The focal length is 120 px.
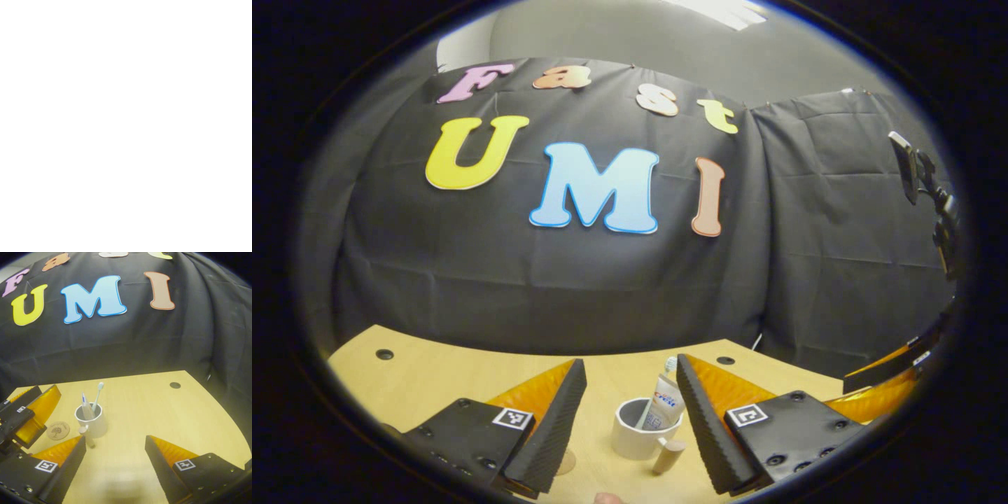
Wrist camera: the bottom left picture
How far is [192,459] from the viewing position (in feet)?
0.213

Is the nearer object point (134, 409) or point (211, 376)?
point (134, 409)

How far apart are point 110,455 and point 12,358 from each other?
3.185 ft

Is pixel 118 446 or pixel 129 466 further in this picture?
pixel 118 446

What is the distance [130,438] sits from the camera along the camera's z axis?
0.309m

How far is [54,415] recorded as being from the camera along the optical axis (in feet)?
1.289

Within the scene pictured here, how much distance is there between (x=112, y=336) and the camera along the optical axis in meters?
0.604

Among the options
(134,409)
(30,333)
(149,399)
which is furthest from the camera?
(30,333)

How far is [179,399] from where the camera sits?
44.1cm

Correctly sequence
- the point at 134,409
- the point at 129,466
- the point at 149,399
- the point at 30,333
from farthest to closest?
the point at 30,333
the point at 149,399
the point at 134,409
the point at 129,466

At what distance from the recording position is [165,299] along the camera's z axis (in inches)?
19.46

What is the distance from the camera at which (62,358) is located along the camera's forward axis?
25.61 inches

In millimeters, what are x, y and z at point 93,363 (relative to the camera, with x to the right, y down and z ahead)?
(-185, -94, 669)

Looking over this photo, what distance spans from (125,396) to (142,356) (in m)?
0.291

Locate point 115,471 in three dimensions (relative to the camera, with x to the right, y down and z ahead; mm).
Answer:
(-20, 256, 212)

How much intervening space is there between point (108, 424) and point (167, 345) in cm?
54.7

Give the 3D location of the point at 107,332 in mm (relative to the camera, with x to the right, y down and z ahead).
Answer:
(-91, -270, 596)

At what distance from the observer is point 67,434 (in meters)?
0.315

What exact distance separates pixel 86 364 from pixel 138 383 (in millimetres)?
322

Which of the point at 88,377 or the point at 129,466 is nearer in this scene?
the point at 129,466

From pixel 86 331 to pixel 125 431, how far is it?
1.888 ft

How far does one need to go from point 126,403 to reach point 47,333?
0.645 m

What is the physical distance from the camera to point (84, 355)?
2.119 ft
